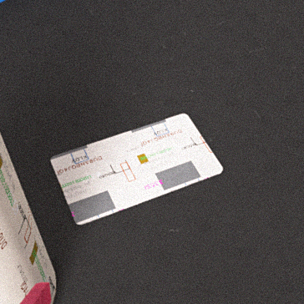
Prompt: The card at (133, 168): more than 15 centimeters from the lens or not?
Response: yes

